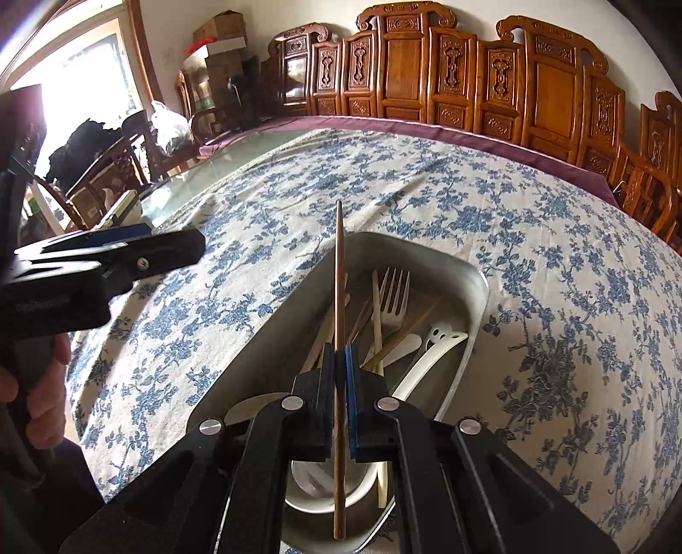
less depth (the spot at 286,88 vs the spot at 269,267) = spot at 269,267
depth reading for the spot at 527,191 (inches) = 13.0
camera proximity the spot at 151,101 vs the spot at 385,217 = spot at 385,217
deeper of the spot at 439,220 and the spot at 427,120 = spot at 427,120
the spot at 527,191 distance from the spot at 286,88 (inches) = 64.4
